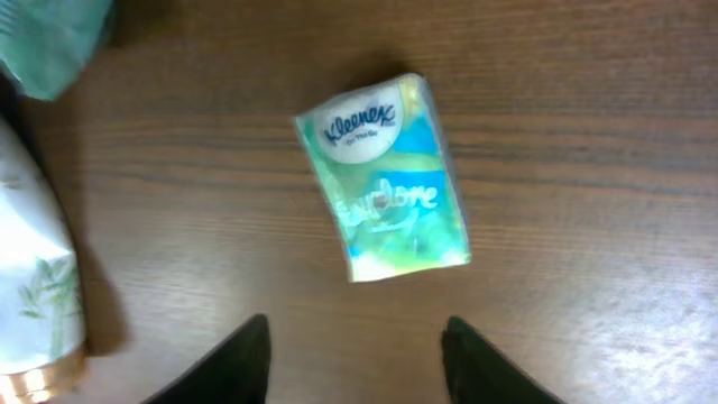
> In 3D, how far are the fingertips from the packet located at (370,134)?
roughly 7.3 cm
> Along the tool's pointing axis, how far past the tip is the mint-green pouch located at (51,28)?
roughly 10.1 cm
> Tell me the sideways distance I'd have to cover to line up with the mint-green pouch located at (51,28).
left: 13.3 cm
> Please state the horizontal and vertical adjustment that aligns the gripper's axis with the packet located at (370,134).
right: 0.5 cm, up: 3.7 cm
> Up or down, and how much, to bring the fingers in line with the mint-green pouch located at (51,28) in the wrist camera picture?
up: 7.4 cm
